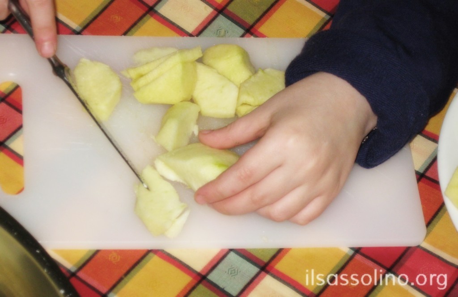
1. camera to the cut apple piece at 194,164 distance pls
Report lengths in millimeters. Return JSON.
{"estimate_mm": 426}
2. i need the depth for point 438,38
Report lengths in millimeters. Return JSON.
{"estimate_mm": 449}
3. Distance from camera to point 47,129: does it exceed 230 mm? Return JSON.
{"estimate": true}
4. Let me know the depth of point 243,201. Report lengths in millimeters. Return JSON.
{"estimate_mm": 422}
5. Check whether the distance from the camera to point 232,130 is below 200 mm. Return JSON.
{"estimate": false}
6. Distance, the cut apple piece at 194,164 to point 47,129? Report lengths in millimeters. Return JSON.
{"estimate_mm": 107}
